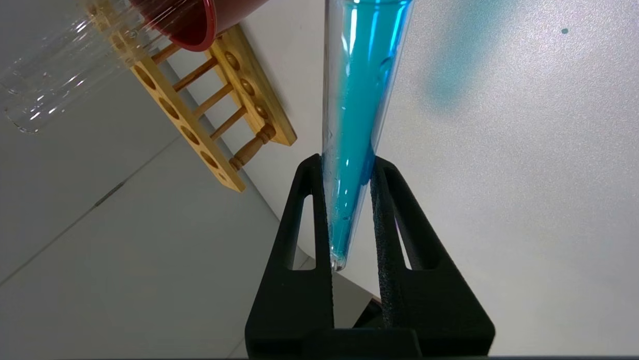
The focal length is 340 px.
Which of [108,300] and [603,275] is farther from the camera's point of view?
[108,300]

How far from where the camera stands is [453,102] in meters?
0.20

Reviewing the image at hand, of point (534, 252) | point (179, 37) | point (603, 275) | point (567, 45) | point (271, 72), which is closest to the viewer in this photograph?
point (567, 45)

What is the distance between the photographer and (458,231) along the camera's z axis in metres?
0.29

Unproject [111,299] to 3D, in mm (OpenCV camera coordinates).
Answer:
(-311, 178, 496)

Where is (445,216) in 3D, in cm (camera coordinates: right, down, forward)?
(10.9, 3.2, 29.0)

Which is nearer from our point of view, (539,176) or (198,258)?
(539,176)

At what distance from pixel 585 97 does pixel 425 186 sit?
0.454ft

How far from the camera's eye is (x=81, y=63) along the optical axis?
0.16 metres

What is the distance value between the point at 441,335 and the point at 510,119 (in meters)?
0.15

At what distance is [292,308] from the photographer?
0.07m

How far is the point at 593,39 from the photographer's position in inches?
5.21

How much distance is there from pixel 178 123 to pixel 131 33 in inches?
5.12

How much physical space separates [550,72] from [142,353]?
654 mm

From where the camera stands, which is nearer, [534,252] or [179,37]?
[179,37]

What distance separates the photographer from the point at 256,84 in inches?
12.27

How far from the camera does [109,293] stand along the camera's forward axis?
0.49 metres

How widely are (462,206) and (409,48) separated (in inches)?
5.33

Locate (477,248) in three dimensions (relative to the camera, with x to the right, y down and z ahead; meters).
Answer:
(0.139, 0.060, 0.292)

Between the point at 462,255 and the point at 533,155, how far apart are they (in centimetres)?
15.8

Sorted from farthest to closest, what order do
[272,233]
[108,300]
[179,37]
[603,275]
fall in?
[272,233] → [108,300] → [603,275] → [179,37]

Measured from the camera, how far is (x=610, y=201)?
0.583 ft

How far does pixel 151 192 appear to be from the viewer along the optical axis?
1.655 ft
